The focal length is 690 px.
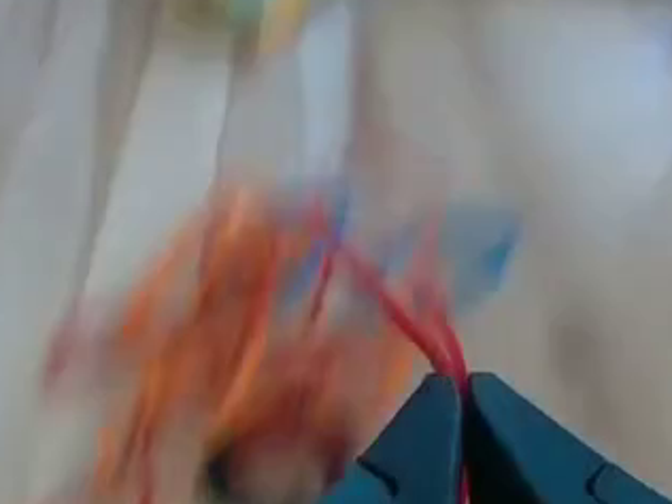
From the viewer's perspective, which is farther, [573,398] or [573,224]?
[573,224]

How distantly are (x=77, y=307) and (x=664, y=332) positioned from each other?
23.2cm

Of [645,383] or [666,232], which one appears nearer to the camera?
[645,383]

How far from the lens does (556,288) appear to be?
0.942ft

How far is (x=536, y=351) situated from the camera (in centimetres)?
26.2

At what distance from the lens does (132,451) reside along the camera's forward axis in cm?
22.9

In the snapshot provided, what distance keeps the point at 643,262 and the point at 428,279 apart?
3.93 inches

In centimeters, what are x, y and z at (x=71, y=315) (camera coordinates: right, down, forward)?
(-9.9, 2.4, 27.1)

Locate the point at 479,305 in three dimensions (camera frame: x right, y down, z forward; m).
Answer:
(0.059, 0.022, 0.279)

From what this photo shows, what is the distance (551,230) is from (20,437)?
22.8 cm

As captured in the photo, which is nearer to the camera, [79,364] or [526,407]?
[526,407]

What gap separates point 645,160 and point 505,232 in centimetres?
10.6

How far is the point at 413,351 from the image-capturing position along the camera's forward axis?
26.1 centimetres

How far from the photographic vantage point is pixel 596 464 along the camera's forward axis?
7.1cm

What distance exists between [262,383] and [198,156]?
0.456 feet

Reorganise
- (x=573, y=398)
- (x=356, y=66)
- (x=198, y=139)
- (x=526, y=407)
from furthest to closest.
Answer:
(x=356, y=66), (x=198, y=139), (x=573, y=398), (x=526, y=407)

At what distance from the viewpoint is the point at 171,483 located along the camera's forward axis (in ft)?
0.725

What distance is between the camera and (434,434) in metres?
0.080

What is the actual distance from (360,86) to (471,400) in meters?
0.326

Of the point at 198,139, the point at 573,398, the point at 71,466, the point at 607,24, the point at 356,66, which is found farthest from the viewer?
the point at 607,24

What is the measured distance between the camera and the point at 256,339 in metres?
0.263

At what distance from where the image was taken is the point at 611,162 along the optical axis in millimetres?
354

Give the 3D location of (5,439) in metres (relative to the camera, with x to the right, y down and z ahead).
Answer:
(-0.106, 0.061, 0.232)
